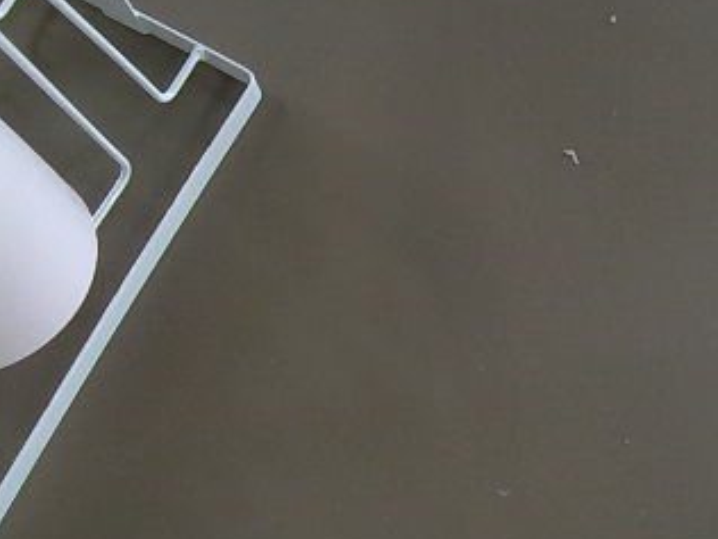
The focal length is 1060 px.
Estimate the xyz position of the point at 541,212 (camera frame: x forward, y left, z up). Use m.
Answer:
(0.422, -0.073, 0.023)

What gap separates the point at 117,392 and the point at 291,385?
0.066 m

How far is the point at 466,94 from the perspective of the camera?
17.25 inches

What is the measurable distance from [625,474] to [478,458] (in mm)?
57

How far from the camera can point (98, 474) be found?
410 millimetres

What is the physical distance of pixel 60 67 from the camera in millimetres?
456

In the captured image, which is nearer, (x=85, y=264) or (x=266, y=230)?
(x=85, y=264)

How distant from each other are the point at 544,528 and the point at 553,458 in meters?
0.027

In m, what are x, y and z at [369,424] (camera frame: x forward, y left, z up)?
(0.405, -0.004, -0.059)

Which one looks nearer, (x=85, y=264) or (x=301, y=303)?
(x=85, y=264)

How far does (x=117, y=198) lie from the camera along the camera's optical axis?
438 mm

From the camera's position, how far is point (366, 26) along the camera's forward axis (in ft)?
1.477

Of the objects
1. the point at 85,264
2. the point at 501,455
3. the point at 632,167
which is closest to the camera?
the point at 85,264

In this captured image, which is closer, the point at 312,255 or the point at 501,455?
the point at 501,455

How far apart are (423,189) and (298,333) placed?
0.076 metres

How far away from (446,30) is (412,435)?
16.9 cm

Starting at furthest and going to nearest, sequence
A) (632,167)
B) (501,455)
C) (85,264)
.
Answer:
1. (632,167)
2. (501,455)
3. (85,264)

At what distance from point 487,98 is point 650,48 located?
72 mm

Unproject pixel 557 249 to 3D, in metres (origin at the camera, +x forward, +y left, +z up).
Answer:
(0.417, -0.079, 0.008)

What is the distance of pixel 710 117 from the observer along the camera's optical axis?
16.77 inches

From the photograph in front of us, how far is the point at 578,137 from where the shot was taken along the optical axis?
16.88 inches

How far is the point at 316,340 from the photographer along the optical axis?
41.6 centimetres

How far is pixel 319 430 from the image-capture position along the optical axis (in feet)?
1.334
